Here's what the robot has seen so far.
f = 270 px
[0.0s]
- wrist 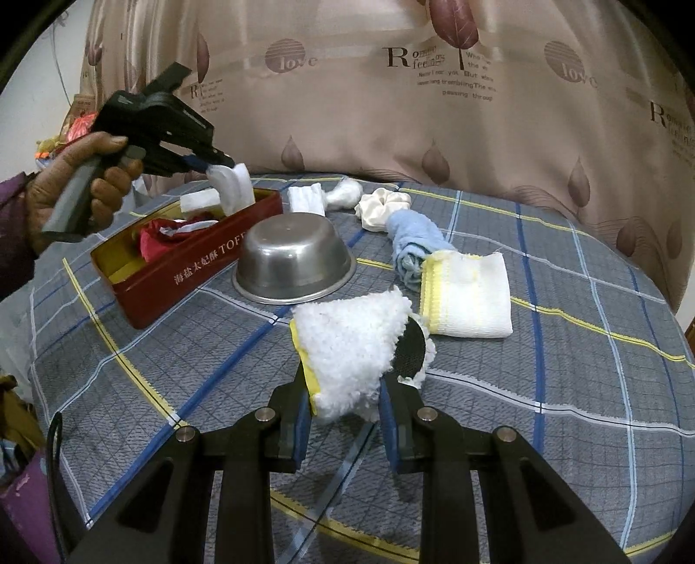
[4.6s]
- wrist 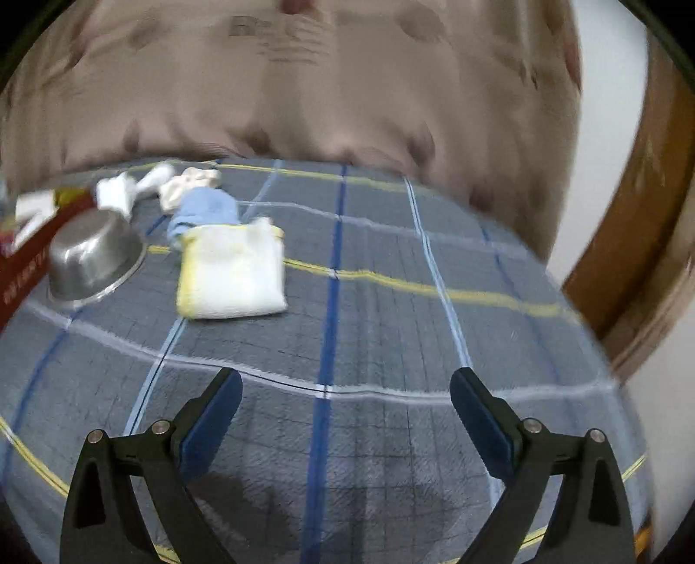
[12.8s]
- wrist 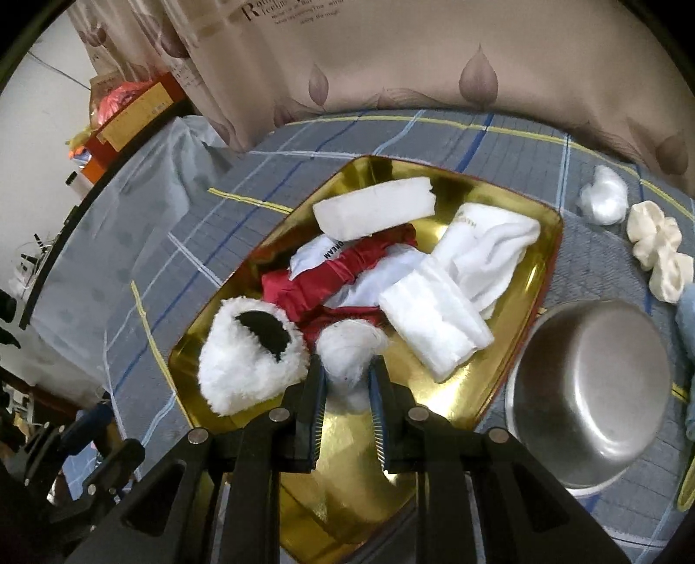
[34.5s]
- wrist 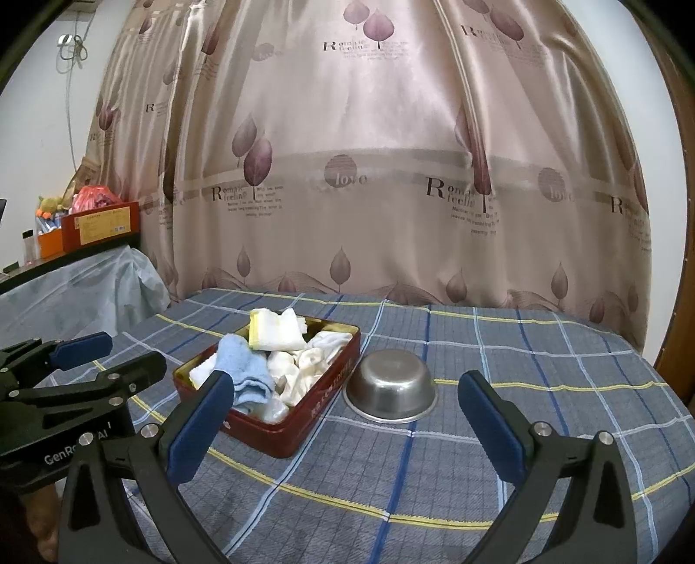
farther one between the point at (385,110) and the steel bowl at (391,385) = the point at (385,110)
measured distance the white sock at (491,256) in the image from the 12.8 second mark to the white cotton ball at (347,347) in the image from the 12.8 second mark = 3.8 inches
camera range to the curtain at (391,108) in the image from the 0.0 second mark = 15.2 inches
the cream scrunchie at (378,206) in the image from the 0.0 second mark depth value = 12.7 inches
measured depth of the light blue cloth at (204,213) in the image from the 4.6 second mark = 7.6 inches
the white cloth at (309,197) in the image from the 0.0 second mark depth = 12.5 inches
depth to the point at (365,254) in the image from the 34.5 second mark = 24.2 inches
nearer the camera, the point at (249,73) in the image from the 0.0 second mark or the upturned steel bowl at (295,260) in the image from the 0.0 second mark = the upturned steel bowl at (295,260) in the image from the 0.0 second mark
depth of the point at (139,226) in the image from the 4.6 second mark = 9.0 inches
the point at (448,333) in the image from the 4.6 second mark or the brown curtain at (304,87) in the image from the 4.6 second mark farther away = the brown curtain at (304,87) in the image from the 4.6 second mark
